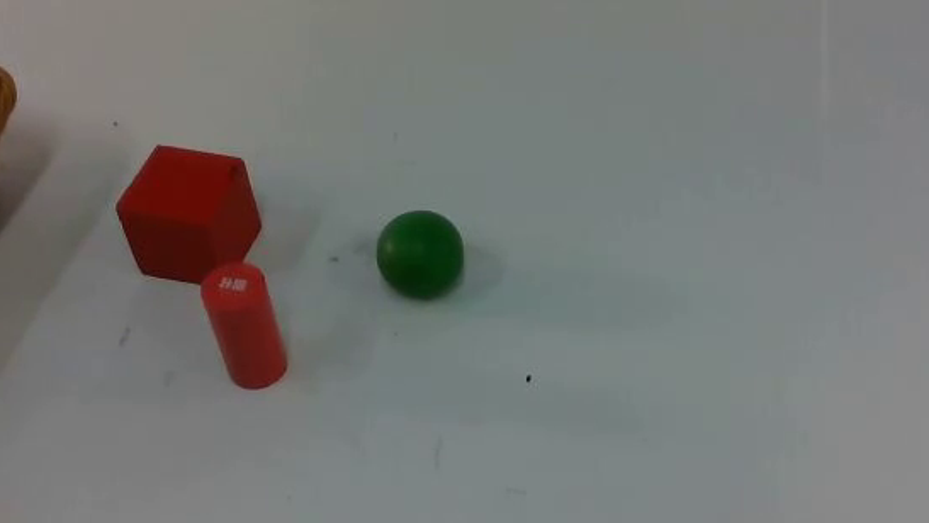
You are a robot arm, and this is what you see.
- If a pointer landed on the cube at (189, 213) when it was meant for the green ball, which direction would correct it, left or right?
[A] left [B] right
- [B]
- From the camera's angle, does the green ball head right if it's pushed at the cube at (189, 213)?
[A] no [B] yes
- [A]
